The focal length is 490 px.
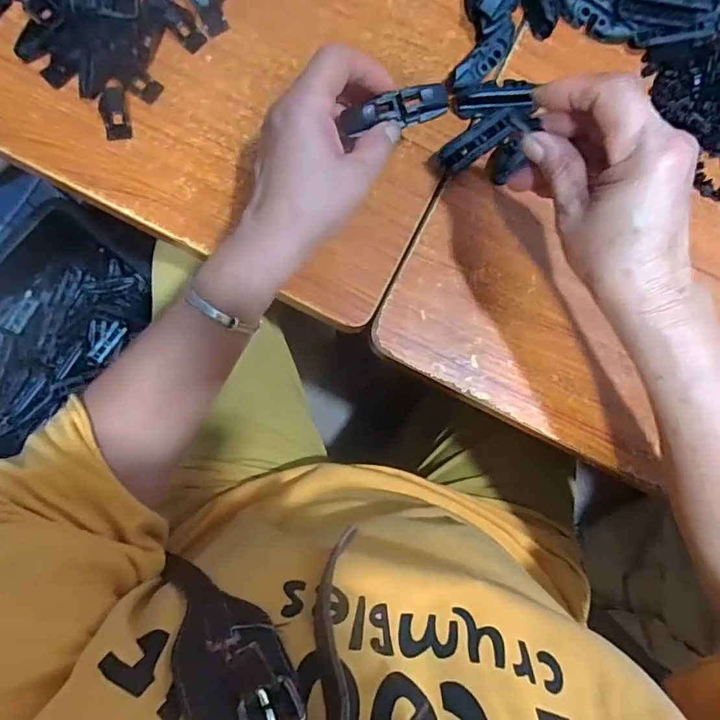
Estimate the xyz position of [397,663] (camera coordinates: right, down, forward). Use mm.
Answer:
(17, 134, 218)

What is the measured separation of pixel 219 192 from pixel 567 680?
0.377 meters

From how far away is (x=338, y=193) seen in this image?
0.293 metres

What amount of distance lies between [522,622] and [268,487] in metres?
0.234

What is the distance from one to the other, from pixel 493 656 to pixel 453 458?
1.031ft

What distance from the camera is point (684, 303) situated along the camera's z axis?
10.31 inches

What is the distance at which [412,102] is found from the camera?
0.321 m

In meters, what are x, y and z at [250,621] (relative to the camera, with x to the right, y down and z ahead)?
(-0.049, 0.118, 0.224)

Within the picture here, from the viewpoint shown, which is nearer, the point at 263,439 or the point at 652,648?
the point at 263,439

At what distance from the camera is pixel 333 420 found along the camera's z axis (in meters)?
0.945

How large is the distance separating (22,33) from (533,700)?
1.813 ft

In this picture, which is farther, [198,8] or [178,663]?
[198,8]

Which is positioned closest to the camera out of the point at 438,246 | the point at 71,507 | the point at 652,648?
the point at 71,507

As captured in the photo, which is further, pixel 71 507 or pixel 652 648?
pixel 652 648

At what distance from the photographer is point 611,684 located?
0.229m

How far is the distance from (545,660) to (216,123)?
416 mm

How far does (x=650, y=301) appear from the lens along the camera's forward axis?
10.29 inches

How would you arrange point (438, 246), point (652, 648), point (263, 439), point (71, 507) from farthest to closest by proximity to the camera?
point (652, 648), point (263, 439), point (438, 246), point (71, 507)

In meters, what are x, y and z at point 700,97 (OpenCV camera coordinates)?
(0.279, -0.215, 0.405)

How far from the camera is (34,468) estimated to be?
0.865ft

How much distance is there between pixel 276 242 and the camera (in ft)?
0.953

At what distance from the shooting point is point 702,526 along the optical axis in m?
0.275

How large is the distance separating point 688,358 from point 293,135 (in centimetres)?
24.7
